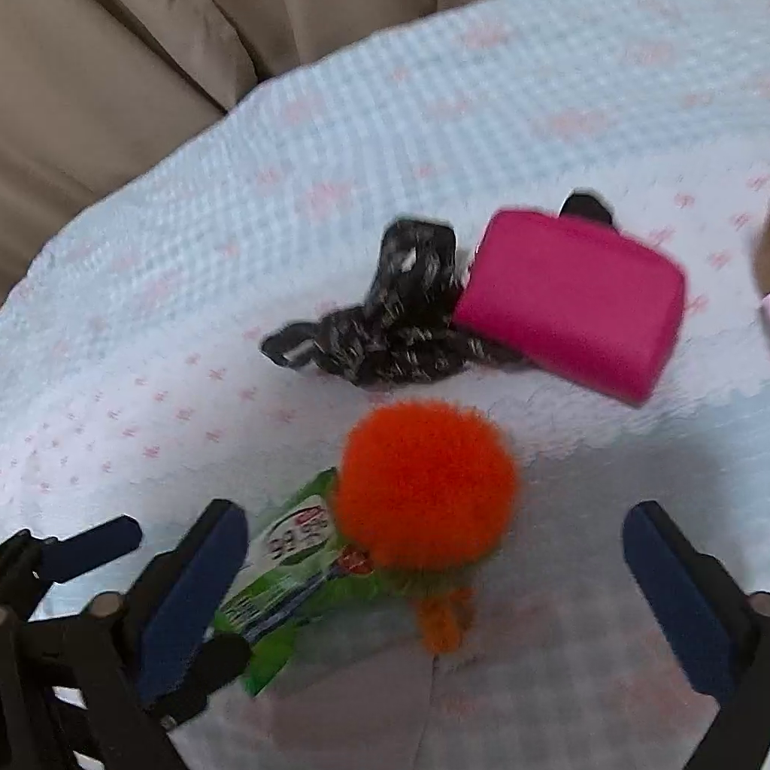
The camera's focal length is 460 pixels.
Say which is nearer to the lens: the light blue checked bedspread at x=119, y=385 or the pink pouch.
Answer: The pink pouch
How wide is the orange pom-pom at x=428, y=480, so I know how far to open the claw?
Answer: 6.6 cm
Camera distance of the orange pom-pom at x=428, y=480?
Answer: 15.3 cm
